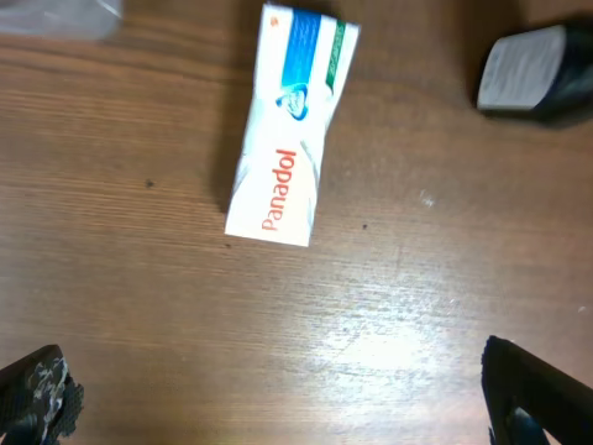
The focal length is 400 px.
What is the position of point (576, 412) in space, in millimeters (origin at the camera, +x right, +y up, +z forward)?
(47, -32, 72)

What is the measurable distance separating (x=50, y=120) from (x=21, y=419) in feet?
0.65

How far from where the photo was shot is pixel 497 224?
280 mm

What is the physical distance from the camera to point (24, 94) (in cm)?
21.3

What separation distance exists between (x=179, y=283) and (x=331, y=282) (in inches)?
4.01

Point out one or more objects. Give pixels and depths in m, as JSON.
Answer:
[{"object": "white Panadol box", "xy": [290, 124], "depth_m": 0.207}]

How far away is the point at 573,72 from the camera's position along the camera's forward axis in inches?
7.20

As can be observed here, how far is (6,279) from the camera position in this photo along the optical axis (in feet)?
0.79

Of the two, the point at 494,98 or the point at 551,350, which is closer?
the point at 494,98

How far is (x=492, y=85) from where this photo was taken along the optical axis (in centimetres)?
23.3

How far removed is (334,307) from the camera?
0.921 ft

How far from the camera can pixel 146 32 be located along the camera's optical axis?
0.700 ft

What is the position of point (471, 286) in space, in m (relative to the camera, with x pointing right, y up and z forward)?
(0.121, -0.044, 0.291)

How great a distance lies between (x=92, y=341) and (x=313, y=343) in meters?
0.15

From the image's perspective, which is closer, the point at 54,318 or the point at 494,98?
the point at 494,98

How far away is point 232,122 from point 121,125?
6.5cm

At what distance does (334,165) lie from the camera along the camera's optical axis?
0.824 ft
